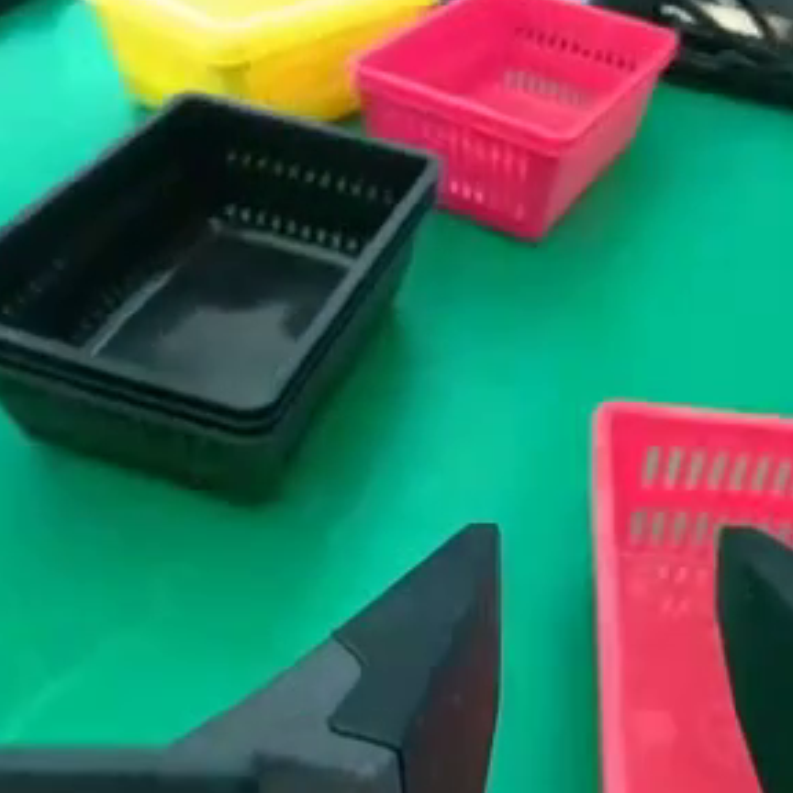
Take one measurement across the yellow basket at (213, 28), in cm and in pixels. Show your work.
True size ~ 15.6 cm
Opposite edges: (100, 17), (414, 17)
Apparent size = 414 - 100 = 314 px
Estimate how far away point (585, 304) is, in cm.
39.9
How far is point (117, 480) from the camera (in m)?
0.296
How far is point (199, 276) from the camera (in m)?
0.369
